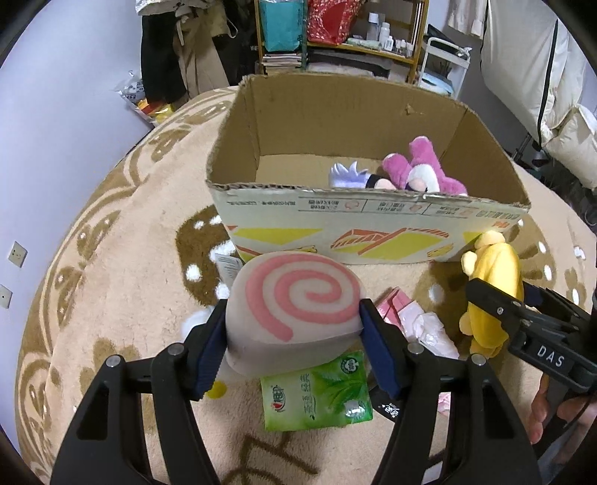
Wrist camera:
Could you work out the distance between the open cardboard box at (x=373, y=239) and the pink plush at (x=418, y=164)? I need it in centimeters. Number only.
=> 10.9
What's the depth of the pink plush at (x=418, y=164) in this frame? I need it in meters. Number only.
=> 0.197
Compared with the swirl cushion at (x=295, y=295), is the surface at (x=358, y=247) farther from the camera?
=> Yep.
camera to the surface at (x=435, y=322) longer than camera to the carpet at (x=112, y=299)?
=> Nope.
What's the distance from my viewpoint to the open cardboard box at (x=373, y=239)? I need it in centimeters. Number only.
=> 15.6
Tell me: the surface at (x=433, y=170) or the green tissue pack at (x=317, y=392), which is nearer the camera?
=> green tissue pack at (x=317, y=392)
